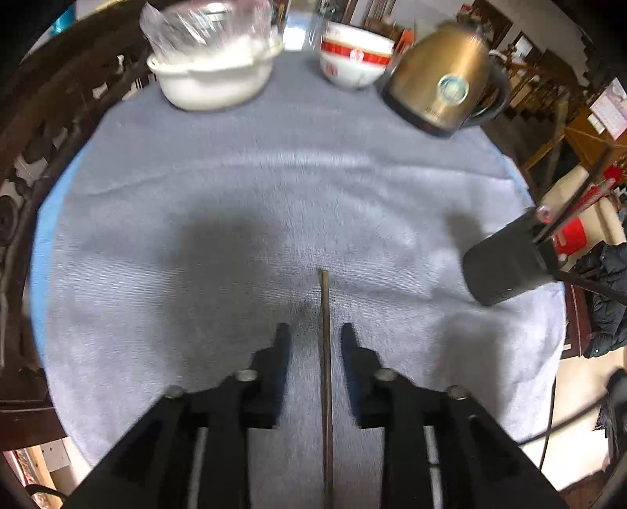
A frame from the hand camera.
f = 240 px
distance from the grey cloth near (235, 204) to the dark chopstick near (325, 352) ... 14.5 cm
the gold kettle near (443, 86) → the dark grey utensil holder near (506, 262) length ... 26.4 cm
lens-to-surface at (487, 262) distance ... 20.9 cm
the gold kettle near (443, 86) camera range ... 23.4 cm
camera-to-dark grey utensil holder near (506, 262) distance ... 18.1 cm
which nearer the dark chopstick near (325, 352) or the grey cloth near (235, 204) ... the dark chopstick
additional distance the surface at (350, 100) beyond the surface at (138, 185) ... 12.0 cm
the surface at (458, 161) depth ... 31.3 cm
